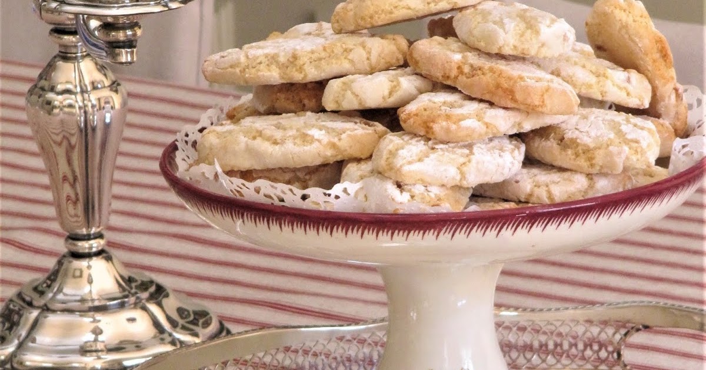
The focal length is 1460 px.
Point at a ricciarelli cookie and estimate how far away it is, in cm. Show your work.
Position in the image: (306, 56)
Endpoints: (202, 67), (407, 46)
Apparent size = √((407 − 202)² + (67 − 46)²) = 206 px
Physical size ≈ 7.7 cm
Distance = focal length × physical size ÷ apparent size = 1460 × 7.7 ÷ 206 = 54.6 cm
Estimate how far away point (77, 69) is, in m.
0.672
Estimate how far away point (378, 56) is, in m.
0.543
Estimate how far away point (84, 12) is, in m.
0.596
